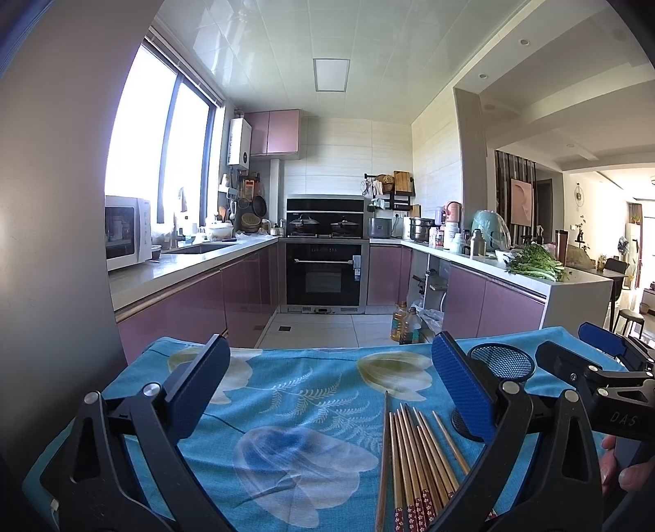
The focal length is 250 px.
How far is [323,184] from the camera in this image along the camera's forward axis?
9.332 ft

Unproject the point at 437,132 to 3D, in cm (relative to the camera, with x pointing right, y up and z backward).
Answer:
(103.4, 127.4, -203.1)

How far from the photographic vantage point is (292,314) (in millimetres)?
2509

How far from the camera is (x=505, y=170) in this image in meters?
2.857

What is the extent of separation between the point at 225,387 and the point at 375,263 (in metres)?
2.254

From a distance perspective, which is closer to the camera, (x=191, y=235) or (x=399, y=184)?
(x=191, y=235)

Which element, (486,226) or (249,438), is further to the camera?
(486,226)

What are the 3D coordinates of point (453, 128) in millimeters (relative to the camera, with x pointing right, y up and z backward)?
(1038, 1155, -1720)

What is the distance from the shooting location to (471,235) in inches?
56.84

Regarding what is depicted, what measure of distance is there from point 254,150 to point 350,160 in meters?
1.115

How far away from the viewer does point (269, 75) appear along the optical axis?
1.683m

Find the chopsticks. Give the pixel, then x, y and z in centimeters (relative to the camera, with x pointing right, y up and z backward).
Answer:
(414, 458), at (8.4, -19.5, -18.7)

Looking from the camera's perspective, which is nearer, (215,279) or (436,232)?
(215,279)

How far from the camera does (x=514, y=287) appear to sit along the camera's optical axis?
2.600ft

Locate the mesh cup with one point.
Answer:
[502,362]

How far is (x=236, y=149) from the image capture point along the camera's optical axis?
2.199m

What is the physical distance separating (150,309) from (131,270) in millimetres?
228

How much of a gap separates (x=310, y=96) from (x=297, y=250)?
160.4 centimetres

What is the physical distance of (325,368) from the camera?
35.1 cm
